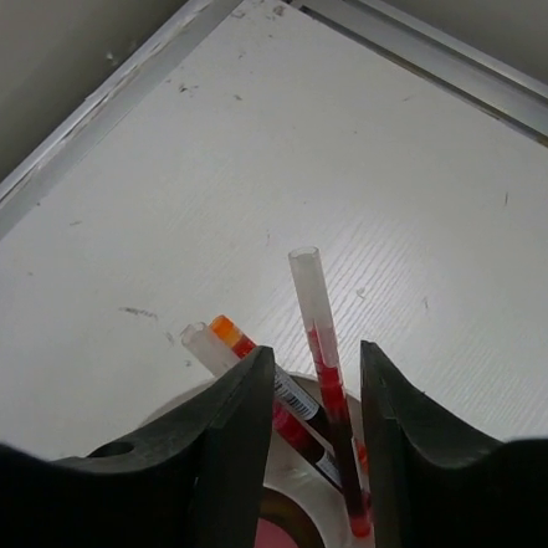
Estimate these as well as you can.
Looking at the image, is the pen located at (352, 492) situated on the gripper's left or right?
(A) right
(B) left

A

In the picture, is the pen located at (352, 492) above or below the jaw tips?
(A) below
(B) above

A

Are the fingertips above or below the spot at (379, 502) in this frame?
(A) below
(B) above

B

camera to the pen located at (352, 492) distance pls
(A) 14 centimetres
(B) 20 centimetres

B

